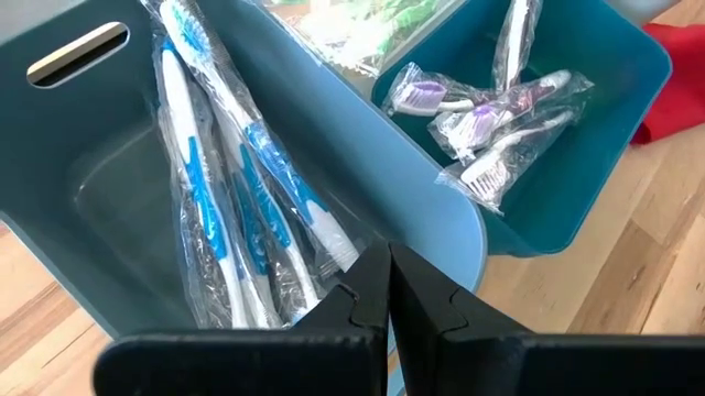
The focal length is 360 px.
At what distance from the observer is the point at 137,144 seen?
0.213m

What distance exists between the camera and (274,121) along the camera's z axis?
22.1cm

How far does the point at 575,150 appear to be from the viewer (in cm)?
25.6

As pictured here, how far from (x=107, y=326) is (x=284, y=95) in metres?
0.136

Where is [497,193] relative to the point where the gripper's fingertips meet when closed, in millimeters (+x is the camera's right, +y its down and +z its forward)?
(54, -23, 52)

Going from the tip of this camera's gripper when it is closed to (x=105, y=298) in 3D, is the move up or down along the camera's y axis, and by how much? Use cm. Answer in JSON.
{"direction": "down", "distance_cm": 2.3}

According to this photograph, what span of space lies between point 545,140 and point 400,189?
0.340 feet

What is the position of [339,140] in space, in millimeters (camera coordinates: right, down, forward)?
(-8, -33, 192)

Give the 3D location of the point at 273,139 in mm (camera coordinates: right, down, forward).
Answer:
(-42, -32, 184)

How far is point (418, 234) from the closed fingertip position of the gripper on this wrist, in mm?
94

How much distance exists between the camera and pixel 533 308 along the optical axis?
0.234m

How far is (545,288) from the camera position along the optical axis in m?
0.240

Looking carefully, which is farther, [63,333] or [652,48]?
[652,48]

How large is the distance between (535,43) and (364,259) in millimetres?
276

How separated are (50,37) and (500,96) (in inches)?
8.93

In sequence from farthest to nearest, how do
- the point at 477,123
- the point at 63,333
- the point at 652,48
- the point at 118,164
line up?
the point at 652,48, the point at 118,164, the point at 63,333, the point at 477,123

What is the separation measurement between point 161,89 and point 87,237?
8.8cm

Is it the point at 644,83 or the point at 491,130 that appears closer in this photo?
the point at 491,130

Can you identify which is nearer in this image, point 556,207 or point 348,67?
point 348,67

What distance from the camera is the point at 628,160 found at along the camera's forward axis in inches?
11.39

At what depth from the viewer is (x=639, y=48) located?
241 millimetres

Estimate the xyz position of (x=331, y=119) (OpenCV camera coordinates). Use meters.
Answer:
(-0.012, -0.042, 0.184)

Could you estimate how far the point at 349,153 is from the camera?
7.67 inches

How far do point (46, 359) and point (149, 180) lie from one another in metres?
0.101

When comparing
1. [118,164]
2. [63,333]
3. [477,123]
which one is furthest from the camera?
[118,164]

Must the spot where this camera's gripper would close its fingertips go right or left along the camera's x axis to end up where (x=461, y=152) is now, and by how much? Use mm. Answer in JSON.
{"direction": "right", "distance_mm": 36}

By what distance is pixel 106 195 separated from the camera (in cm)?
20.1
